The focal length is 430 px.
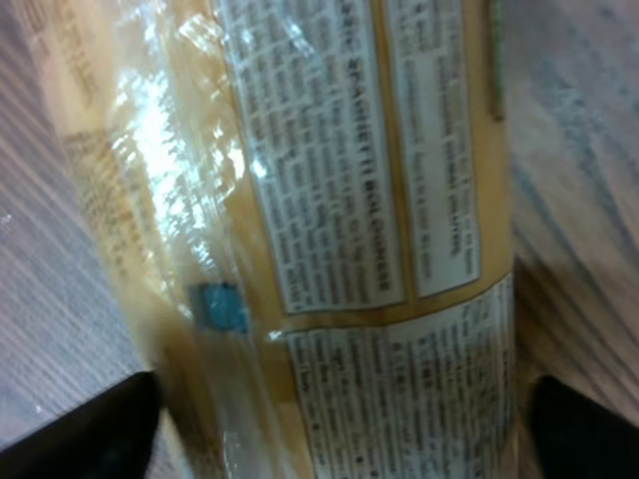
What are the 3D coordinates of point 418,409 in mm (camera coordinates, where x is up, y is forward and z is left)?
(-25, 64, -15)

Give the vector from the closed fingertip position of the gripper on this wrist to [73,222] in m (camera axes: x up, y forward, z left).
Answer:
(0.039, 0.017, 0.067)

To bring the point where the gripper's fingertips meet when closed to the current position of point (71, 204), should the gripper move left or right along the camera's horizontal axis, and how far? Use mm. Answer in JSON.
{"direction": "left", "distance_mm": 67}

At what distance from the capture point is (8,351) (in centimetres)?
12.9

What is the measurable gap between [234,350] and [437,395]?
31 millimetres

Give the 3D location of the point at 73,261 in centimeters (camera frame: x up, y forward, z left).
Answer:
(-0.6, 11.5, 6.3)

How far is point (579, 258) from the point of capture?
9.1 centimetres

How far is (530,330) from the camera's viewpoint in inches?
3.87

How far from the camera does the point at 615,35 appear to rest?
3.04 inches

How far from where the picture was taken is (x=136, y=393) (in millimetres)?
88

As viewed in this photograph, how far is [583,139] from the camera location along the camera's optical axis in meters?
0.084

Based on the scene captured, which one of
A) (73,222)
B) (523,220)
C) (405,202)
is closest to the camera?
(405,202)

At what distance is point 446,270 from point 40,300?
112 mm

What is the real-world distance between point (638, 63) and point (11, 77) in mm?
133

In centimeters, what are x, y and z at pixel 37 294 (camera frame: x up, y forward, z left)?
(-1.5, 12.1, 7.5)

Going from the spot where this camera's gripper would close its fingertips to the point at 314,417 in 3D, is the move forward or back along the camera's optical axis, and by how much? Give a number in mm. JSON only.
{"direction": "back", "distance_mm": 30}

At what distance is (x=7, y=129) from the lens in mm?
107

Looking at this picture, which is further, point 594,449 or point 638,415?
point 638,415

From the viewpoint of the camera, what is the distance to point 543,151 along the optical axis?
3.38 inches

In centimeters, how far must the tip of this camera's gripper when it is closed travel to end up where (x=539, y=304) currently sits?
4.9

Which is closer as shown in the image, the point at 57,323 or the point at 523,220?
the point at 523,220

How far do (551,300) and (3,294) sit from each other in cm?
14.2

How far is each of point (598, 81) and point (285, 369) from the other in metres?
0.079

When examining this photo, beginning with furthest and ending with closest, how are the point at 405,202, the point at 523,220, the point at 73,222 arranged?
the point at 73,222, the point at 523,220, the point at 405,202

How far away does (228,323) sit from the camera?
64 millimetres

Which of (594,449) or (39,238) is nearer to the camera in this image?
(594,449)
